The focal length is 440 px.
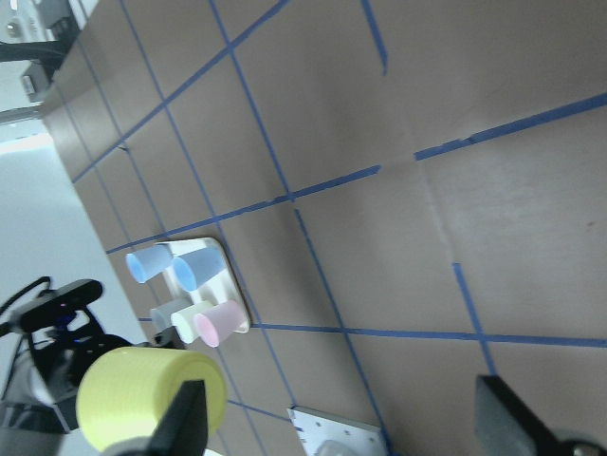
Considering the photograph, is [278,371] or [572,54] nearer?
[572,54]

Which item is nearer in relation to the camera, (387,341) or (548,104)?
(548,104)

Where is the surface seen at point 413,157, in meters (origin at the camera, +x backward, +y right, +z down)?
(-0.520, 0.128, -0.083)

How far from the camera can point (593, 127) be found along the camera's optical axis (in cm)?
38.6

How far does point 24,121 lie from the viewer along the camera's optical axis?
133.3 cm

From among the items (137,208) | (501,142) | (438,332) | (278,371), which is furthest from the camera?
(137,208)

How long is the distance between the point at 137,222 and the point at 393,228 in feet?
2.601

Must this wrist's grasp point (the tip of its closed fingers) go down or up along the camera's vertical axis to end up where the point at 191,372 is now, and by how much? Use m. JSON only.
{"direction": "down", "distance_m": 0.053}

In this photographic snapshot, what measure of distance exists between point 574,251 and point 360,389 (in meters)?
0.445

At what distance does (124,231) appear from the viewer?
1.230 metres

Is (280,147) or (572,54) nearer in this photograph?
(572,54)

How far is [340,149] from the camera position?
59.2 cm

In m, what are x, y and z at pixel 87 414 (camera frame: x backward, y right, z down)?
(-0.333, -0.165, 0.141)

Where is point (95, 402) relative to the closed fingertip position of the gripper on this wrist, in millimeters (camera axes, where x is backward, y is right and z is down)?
(-172, -170, 74)

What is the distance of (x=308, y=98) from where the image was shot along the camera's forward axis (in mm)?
596

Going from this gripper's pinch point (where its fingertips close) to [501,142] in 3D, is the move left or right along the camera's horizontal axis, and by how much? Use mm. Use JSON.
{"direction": "right", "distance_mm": 186}

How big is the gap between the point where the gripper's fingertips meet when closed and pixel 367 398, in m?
0.645

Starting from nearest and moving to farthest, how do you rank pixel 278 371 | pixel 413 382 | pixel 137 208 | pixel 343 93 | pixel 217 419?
pixel 217 419
pixel 343 93
pixel 413 382
pixel 278 371
pixel 137 208

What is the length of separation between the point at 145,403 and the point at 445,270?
37.9 centimetres

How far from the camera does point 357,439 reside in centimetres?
80.6

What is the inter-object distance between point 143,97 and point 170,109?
0.303ft

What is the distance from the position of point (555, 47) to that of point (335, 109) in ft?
0.856

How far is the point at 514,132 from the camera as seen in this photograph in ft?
1.421

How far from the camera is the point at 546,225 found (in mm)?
445

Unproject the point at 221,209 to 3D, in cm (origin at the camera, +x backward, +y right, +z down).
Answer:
(-84.7, -16.1, -3.6)

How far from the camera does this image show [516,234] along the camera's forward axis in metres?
0.470

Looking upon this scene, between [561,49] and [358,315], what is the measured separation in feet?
1.474
